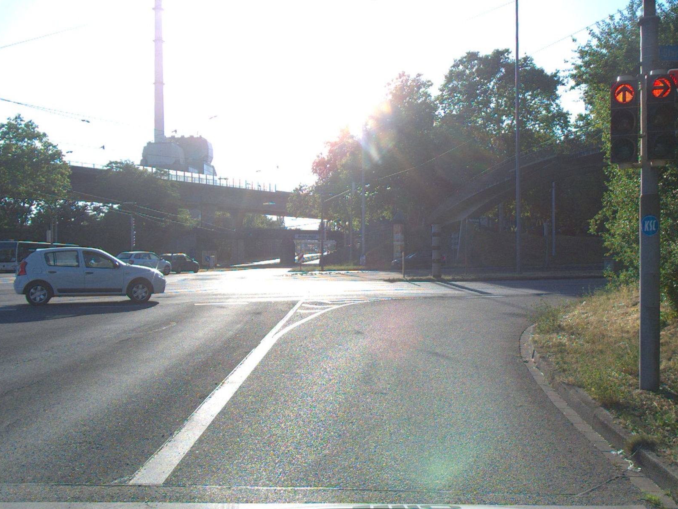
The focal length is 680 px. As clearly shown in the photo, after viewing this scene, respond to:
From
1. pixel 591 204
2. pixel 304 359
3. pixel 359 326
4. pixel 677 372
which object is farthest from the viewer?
pixel 591 204

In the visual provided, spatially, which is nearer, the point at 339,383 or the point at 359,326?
the point at 339,383

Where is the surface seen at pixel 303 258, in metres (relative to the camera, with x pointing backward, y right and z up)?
(-57.58, -2.99, -0.28)

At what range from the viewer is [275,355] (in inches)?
392

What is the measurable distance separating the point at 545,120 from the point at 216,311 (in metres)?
64.3

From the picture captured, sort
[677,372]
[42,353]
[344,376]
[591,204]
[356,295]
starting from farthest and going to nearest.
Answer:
[591,204] → [356,295] → [42,353] → [344,376] → [677,372]

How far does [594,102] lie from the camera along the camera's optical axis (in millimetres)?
12890

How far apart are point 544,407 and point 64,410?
4683 mm

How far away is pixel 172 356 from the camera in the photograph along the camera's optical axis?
9.89m

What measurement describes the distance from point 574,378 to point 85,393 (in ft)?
17.4

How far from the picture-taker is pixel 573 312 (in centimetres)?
1441

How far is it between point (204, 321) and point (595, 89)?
906cm

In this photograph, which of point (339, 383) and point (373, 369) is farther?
point (373, 369)

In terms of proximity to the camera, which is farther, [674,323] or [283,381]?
[674,323]

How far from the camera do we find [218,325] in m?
14.0

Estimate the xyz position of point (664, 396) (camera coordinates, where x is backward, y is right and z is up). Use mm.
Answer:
(-6455, 3128, -1300)

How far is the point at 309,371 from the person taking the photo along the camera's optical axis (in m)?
8.63

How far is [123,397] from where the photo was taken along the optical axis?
7.21m

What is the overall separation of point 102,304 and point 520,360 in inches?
523

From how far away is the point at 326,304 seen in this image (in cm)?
1915

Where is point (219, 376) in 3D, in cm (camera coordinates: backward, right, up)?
(-841, -145, -142)

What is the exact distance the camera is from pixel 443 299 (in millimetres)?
20875

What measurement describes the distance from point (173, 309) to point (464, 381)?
11.0 meters
